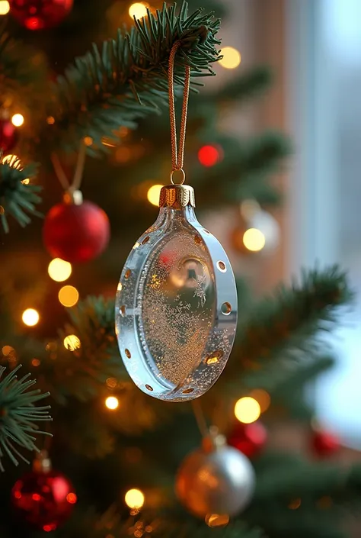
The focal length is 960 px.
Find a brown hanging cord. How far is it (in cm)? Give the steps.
Pixel: (182, 134)
Opposite edges: (177, 41), (179, 183)
Apparent size = sqrt((179 - 177)^2 + (183 - 41)^2) = 142 px
Actual size ≈ 7.6 cm
Distance = focal length * actual size / apparent size = 960 * 7.6 / 142 = 51.4 cm
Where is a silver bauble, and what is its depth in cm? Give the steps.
Pixel: (215, 481)
Opposite edges: (175, 488), (254, 475)
Apparent size = sqrt((254 - 175)^2 + (488 - 475)^2) = 80 px
Actual size ≈ 6.2 cm
Distance = focal length * actual size / apparent size = 960 * 6.2 / 80 = 74.4 cm
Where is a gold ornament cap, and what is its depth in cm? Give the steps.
Pixel: (177, 196)
Opposite edges: (159, 197), (193, 196)
Apparent size = sqrt((193 - 159)^2 + (197 - 196)^2) = 34 px
Actual size ≈ 1.8 cm
Distance = focal length * actual size / apparent size = 960 * 1.8 / 34 = 50.8 cm
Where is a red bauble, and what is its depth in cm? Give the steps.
Pixel: (76, 231)
Opposite edges: (43, 235), (109, 227)
Apparent size = sqrt((109 - 43)^2 + (235 - 227)^2) = 66 px
Actual size ≈ 4.6 cm
Distance = focal length * actual size / apparent size = 960 * 4.6 / 66 = 66.9 cm
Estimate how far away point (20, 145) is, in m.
0.660
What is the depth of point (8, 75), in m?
0.655
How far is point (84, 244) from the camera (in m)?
0.657
